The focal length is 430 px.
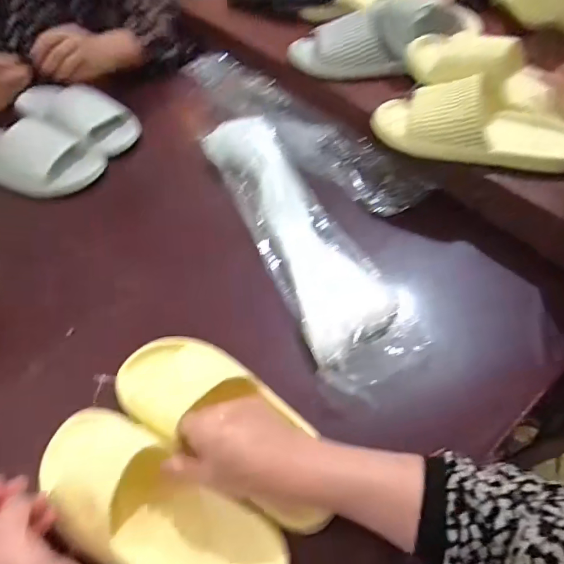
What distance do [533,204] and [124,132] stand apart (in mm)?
644

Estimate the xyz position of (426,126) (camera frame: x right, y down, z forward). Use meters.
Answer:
(0.191, -0.206, 0.562)

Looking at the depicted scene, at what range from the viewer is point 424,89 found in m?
0.58

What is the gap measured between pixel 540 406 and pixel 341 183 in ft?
3.17

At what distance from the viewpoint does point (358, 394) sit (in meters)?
0.45

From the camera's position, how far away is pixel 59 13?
880mm

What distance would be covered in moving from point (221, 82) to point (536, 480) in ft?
2.56

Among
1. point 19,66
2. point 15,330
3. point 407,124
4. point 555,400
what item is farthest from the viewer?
point 555,400

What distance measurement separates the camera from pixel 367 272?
551 millimetres

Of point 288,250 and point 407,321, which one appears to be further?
point 288,250

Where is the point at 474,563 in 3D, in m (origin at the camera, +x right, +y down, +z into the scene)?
(0.144, 0.210, 0.318)

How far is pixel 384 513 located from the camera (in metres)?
0.34

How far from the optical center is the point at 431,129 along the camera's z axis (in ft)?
1.83

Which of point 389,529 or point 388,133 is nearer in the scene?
point 389,529

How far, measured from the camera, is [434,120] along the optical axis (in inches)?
21.90

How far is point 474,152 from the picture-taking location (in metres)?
0.54

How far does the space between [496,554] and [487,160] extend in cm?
43.0

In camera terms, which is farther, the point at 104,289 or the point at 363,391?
the point at 104,289

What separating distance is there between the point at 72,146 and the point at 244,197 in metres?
0.31

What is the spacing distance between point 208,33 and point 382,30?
16.24 inches

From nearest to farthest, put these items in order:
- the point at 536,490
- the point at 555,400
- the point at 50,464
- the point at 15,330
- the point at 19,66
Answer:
1. the point at 536,490
2. the point at 50,464
3. the point at 15,330
4. the point at 19,66
5. the point at 555,400

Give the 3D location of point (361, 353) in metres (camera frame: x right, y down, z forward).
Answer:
(0.087, 0.078, 0.467)

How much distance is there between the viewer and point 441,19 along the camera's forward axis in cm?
66.8
